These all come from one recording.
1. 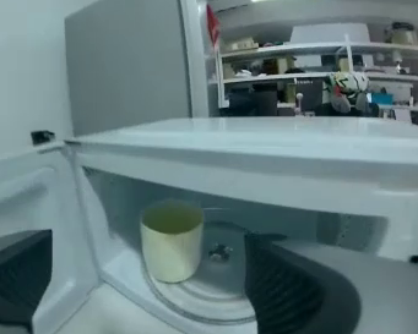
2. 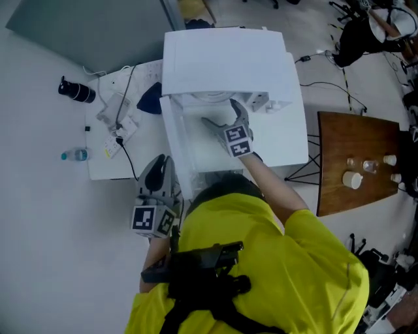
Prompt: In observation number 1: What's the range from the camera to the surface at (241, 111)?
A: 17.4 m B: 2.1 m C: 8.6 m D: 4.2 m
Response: B: 2.1 m

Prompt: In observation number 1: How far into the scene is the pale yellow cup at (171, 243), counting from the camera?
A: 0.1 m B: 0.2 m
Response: B: 0.2 m

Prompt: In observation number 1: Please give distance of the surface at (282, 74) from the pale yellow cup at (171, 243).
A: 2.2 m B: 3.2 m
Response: B: 3.2 m

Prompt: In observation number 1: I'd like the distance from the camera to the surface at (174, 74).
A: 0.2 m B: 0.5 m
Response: B: 0.5 m

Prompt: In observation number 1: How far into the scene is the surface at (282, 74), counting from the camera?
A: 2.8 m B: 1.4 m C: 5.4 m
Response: A: 2.8 m

